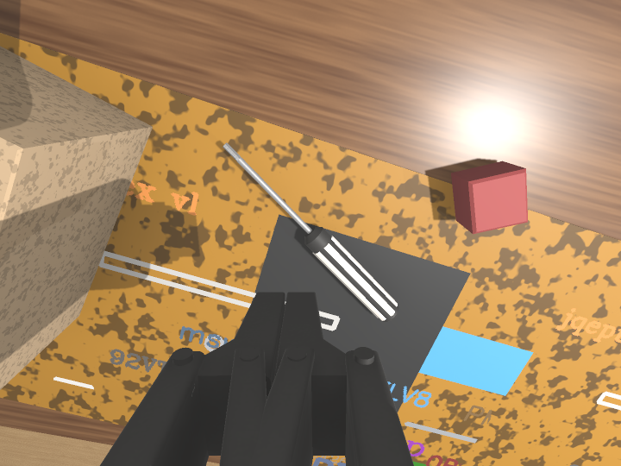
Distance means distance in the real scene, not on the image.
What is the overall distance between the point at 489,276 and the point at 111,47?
0.236 m

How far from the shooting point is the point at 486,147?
7.55 inches

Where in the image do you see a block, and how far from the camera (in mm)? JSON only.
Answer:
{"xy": [490, 197], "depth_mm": 174}

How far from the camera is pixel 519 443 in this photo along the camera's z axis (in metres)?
0.262

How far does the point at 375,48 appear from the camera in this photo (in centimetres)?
17.6

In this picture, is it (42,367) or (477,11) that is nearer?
(477,11)

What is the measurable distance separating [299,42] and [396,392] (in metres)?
0.220

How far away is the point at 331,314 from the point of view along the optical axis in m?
0.224

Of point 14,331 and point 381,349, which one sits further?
point 381,349

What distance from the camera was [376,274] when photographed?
0.706 feet

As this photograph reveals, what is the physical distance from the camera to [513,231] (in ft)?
0.677

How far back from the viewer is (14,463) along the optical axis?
3.919ft

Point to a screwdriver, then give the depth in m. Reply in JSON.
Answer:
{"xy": [335, 256], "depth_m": 0.195}

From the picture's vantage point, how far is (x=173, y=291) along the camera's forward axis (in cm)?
21.8

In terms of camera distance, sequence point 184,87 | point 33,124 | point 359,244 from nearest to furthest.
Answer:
point 33,124, point 184,87, point 359,244

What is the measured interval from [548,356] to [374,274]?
13.1 centimetres

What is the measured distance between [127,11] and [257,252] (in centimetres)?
13.3

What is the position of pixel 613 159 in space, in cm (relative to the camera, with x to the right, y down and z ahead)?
(16.2, -3.9, 19.4)

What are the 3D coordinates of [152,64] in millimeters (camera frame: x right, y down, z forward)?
(-77, -82, 177)
